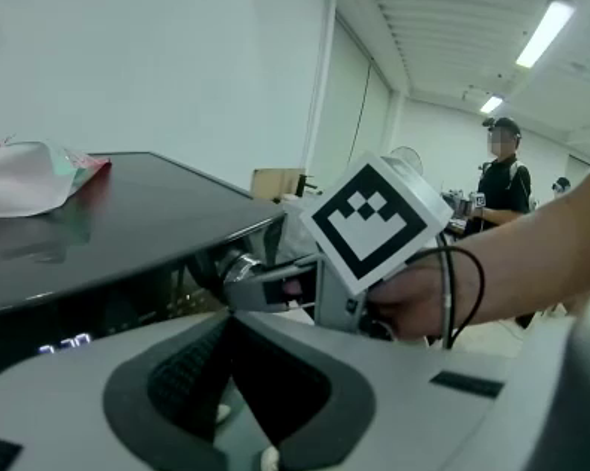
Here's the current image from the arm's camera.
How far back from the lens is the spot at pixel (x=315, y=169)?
Approximately 234.8 centimetres.
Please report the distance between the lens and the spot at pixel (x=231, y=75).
89.2 centimetres or so.
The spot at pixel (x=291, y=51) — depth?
Maybe 116.9 centimetres.
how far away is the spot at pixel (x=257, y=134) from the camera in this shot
Estimated at 122.9 centimetres.
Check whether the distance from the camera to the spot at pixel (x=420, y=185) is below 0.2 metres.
Yes.
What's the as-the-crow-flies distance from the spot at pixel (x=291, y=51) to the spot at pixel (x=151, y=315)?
I'd say 159.7 centimetres.
